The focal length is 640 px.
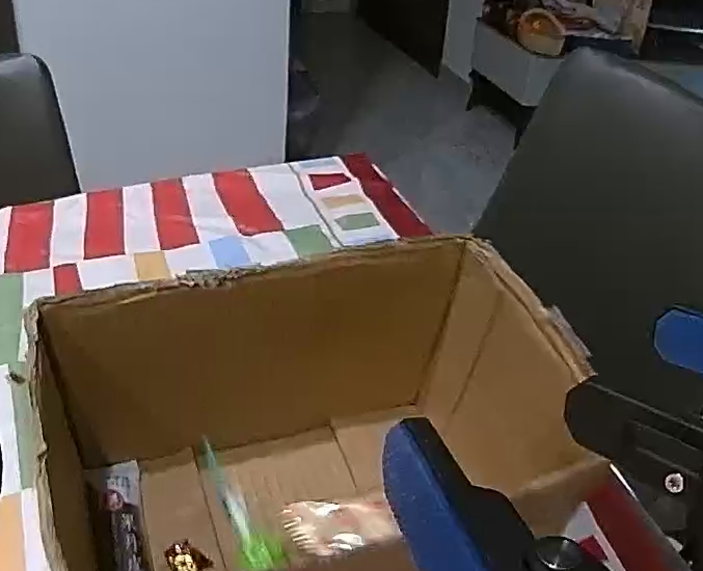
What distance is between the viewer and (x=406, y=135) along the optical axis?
239.1 centimetres

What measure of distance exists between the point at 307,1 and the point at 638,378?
3.174 metres

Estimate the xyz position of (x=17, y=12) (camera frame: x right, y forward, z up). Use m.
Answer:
(-0.655, 1.081, 0.563)

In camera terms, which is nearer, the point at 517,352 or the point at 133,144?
the point at 517,352

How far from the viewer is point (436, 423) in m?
0.412

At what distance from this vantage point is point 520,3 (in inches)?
88.20

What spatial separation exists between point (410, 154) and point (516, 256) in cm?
146.7

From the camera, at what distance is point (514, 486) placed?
33.9 cm

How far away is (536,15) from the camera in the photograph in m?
2.134

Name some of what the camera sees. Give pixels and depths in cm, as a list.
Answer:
- green stick (247, 532): 34.5 cm
- open brown cardboard box (252, 345): 33.2 cm
- small brown-and-gold candy (187, 560): 31.7 cm
- dark wrapped bar (125, 526): 31.4 cm

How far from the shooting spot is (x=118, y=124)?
134.2 cm

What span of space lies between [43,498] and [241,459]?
0.196 metres

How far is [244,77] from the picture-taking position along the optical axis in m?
1.406

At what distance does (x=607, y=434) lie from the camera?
5.88 inches

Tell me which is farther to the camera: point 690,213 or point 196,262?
point 690,213

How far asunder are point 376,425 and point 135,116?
1.164m

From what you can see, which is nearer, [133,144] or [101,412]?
[101,412]

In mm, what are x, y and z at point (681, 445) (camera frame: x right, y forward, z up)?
(78, 131, -36)
